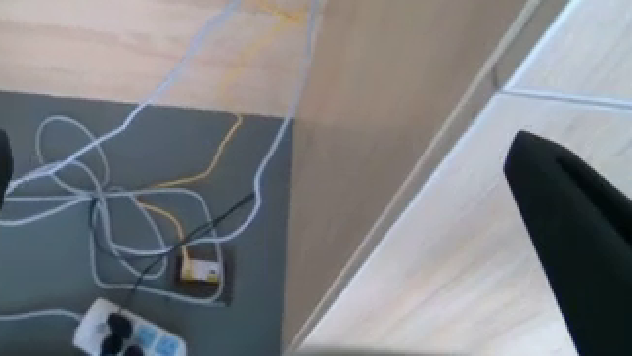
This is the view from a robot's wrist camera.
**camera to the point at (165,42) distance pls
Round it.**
approximately 97 centimeters

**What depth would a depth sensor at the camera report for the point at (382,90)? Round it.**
approximately 56 centimeters

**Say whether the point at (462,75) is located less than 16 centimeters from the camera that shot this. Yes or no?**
no

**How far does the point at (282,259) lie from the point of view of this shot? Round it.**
approximately 105 centimeters

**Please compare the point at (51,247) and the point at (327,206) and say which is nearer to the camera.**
the point at (327,206)

